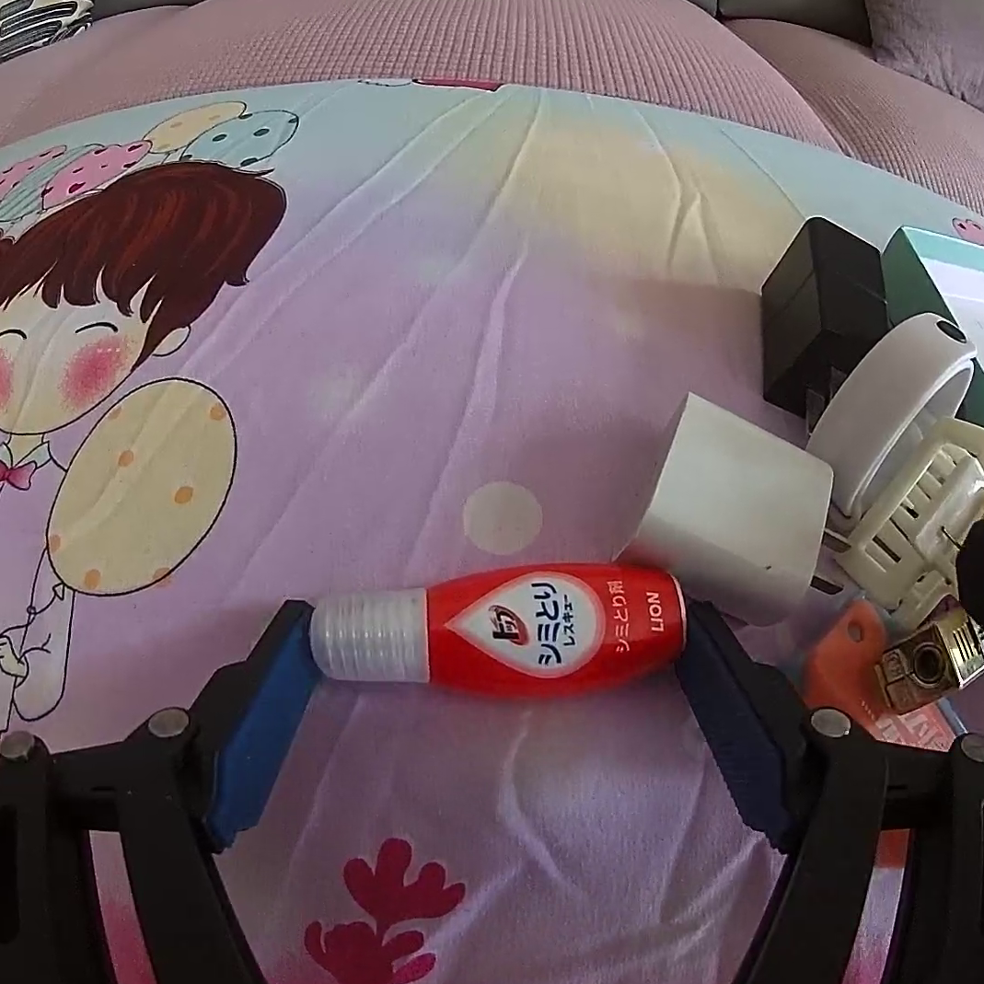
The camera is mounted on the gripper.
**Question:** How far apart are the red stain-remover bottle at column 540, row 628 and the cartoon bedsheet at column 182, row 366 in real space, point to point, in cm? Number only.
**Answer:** 12.6

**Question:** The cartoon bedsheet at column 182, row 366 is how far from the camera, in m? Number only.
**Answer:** 0.148

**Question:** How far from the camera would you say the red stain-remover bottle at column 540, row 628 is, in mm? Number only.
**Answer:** 101

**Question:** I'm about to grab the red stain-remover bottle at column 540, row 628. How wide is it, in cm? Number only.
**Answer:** 2.4

